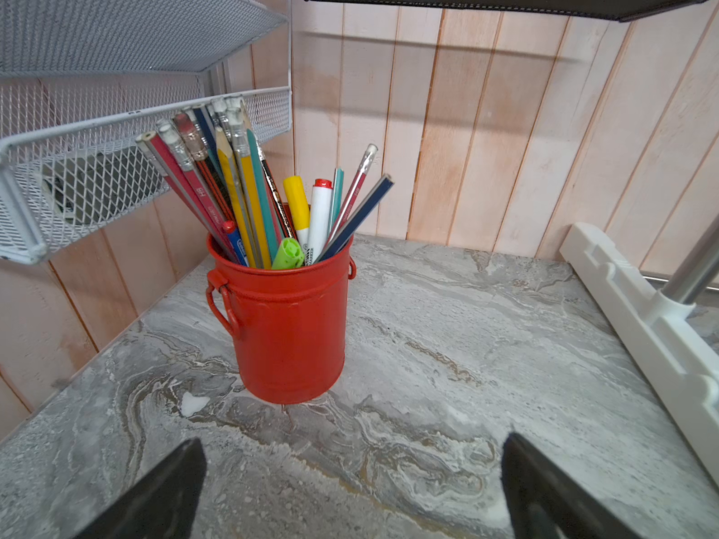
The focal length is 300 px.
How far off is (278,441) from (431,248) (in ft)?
1.015

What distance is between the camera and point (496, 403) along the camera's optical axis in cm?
24.3

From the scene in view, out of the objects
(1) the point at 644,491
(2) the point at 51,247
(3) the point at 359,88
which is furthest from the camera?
(3) the point at 359,88

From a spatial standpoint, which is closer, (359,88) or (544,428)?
(544,428)

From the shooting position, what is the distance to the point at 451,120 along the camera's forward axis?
400 millimetres

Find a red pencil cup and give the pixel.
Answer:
(291, 327)

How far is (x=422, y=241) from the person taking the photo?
483 millimetres

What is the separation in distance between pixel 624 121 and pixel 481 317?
0.959 feet

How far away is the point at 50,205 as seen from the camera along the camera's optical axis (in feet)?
0.457

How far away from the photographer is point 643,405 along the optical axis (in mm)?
250

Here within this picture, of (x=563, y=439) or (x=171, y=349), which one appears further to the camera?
(x=171, y=349)

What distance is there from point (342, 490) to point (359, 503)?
0.012 m

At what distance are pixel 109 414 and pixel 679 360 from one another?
43.5cm

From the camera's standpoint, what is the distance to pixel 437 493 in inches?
7.39

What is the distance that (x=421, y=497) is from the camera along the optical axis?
0.185m

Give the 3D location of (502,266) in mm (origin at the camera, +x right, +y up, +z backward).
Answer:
(189, 3, -408)

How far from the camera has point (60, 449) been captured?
0.620 feet

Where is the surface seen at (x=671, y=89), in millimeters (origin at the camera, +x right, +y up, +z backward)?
(354, 191, -359)
